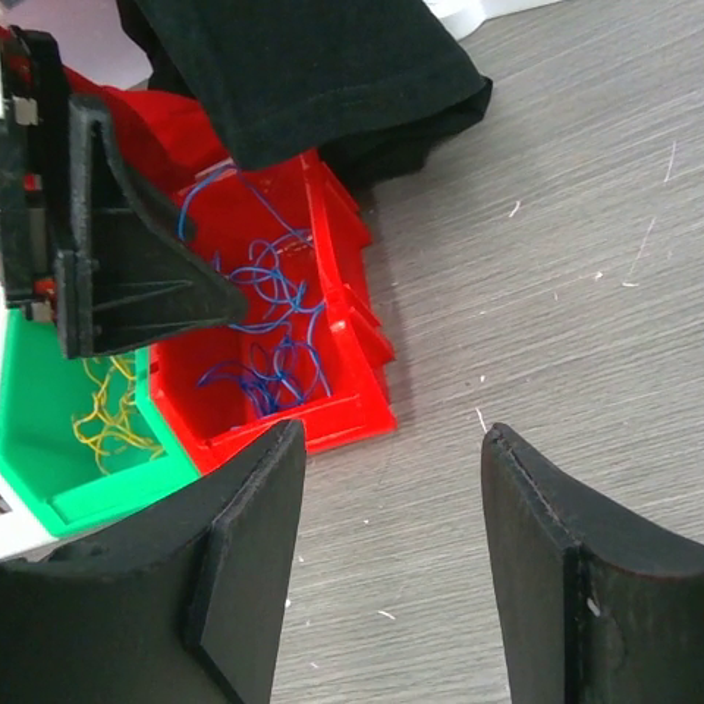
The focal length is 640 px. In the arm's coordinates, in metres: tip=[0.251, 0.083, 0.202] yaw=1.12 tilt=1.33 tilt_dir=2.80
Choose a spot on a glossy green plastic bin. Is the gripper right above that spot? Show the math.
Glossy green plastic bin: at (78, 497)
Where the gripper would land: (551, 550)
Error right in the picture ≈ -0.276 m
Error up in the picture ≈ 0.040 m
Picture right, in the arm's axes = (cos(yaw), sin(yaw)) = (cos(1.12), sin(1.12)) = (0.436, 0.900)
Picture up, in the arm's axes = (-sin(yaw), cos(yaw)) = (-0.900, 0.436)
Move = error right × picture right + error up × picture up = -0.276 × (0.436, 0.900) + 0.040 × (-0.900, 0.436) = (-0.156, -0.231) m
New position = tip + move = (0.251, 0.083) + (-0.156, -0.231) = (0.095, -0.148) m
Length of the move = √((-0.156)² + (-0.231)²) = 0.279 m
Lined up (within 0.02 m)? 0.279 ≥ 0.02, so no
